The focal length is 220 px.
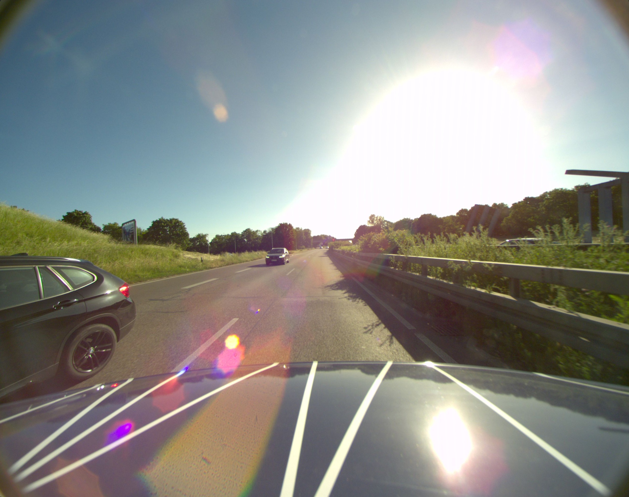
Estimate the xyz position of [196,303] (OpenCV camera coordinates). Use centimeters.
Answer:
(-376, 165, 696)

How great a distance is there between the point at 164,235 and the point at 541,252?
82.7 m

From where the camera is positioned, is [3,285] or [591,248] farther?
[591,248]

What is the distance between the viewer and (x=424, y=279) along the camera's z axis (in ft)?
18.6

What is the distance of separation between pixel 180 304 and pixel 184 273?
963 centimetres

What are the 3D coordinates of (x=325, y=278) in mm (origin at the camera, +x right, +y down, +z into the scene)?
(490, 1456, 11601)

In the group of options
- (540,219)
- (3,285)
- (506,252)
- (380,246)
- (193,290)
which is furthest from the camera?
(540,219)

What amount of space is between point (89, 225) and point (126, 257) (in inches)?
2788

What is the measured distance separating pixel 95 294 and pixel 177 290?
22.9 ft

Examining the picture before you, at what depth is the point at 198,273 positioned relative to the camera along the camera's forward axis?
16234mm

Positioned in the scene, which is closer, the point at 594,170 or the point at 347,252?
the point at 347,252

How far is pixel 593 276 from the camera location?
10.7ft

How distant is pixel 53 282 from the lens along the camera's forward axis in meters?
2.59

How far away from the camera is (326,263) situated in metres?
21.0

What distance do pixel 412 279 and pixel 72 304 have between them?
254 inches

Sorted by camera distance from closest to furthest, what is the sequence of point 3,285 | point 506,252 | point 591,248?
point 3,285
point 591,248
point 506,252

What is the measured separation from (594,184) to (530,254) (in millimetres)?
55856

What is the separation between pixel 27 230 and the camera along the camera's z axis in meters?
17.3

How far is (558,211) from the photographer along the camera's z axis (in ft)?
225

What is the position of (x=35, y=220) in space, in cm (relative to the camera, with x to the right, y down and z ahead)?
(-2506, -272, 1977)

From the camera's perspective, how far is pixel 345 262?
778 inches

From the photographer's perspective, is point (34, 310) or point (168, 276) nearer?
point (34, 310)

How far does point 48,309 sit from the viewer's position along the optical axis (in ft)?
8.98
